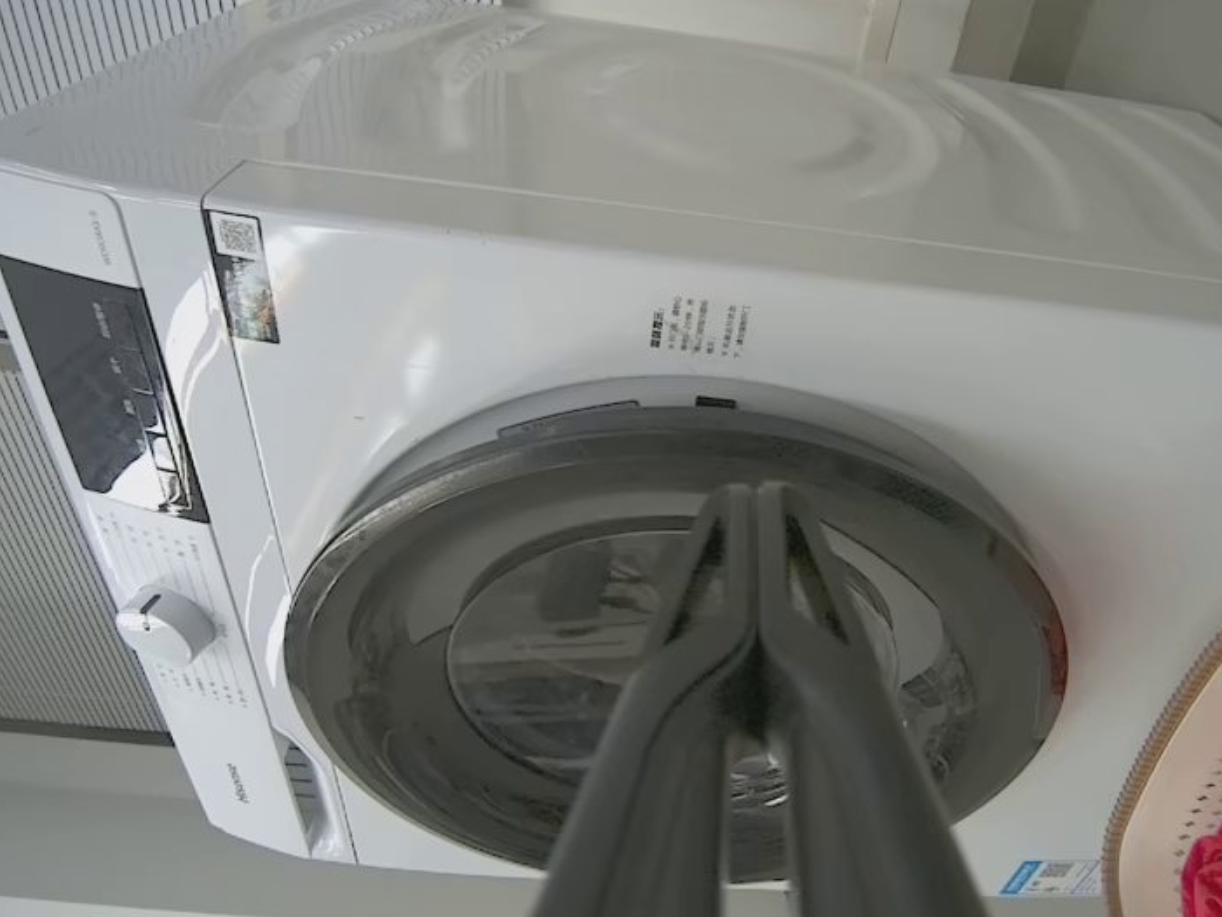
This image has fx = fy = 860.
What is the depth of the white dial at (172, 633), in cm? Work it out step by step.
Actual size ~ 5.4 cm
Edges: (134, 595), (195, 656)
Size in pixels = sqrt((195 - 134)**2 + (656 - 595)**2) = 86 px
Distance from the camera = focal length * actual size / size in pixels = 860 * 5.4 / 86 = 54.0 cm
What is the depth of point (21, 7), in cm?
123.8
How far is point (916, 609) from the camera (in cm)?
51.6
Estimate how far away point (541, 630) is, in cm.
57.1
